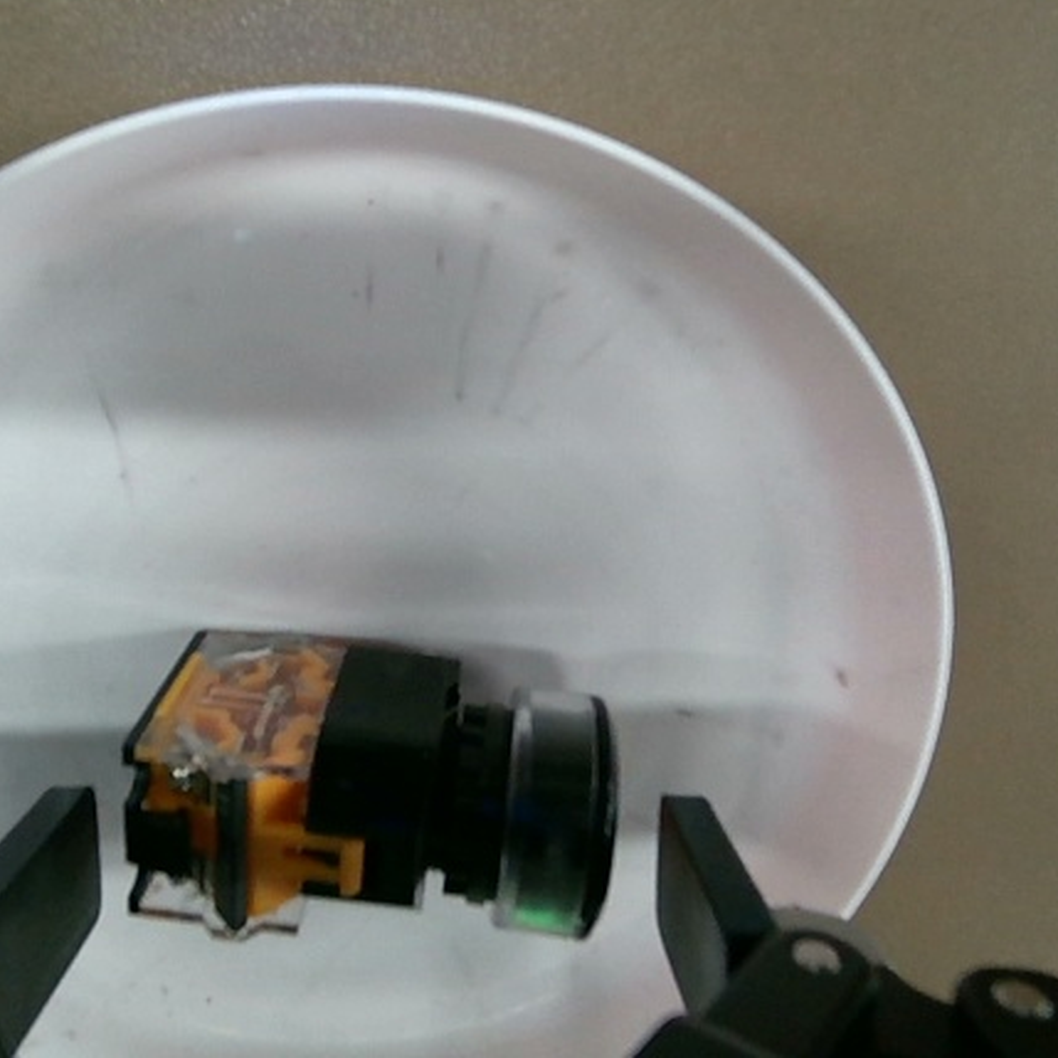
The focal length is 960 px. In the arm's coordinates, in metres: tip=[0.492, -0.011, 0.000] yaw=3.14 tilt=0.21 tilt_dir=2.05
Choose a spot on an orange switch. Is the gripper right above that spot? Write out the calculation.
Orange switch: at (348, 800)
Going straight down, the gripper lands at: (385, 800)
Offset right in the picture ≈ -0.006 m
Offset up in the picture ≈ 0.026 m
Picture right, in the arm's axes = (cos(yaw), sin(yaw)) = (cos(3.14), sin(3.14)) = (-1.000, 0.002)
Picture up, in the arm's axes = (-sin(yaw), cos(yaw)) = (-0.002, -1.000)
Move = offset right × picture right + offset up × picture up = -0.006 × (-1.000, 0.002) + 0.026 × (-0.002, -1.000) = (0.006, -0.026) m
New position = tip + move = (0.492, -0.011) + (0.006, -0.026) = (0.498, -0.037) m
Distance to move = √(0.006² + (-0.026)²) = 0.027 m
Lined up (within 0.02 m)? 0.027 ≥ 0.02, so no
